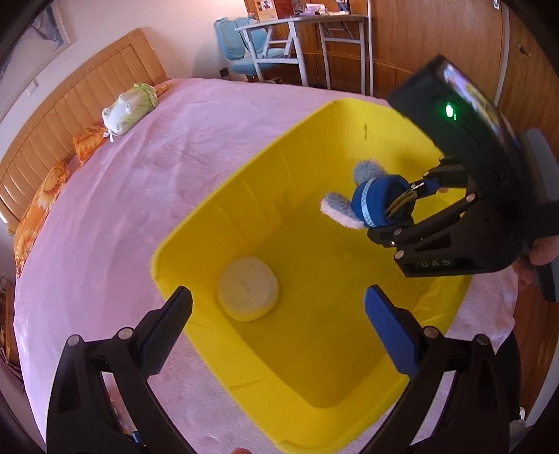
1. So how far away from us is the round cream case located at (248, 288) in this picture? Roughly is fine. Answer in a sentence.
From the lens, the round cream case located at (248, 288) is about 24 centimetres away.
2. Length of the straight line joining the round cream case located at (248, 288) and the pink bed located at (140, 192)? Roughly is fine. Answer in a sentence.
Between the round cream case located at (248, 288) and the pink bed located at (140, 192), the distance is 39 centimetres.
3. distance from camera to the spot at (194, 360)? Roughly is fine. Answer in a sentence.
From the viewpoint of this photo, the spot at (194, 360) is 22 centimetres away.
